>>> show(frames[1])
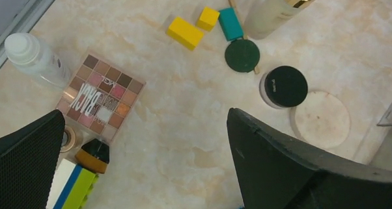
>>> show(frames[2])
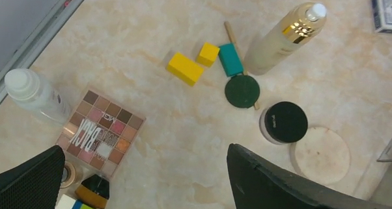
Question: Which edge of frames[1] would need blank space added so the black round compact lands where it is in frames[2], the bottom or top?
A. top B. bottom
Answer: A.

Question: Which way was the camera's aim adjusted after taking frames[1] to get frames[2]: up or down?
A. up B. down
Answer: A.

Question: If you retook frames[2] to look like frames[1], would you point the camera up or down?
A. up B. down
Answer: B.

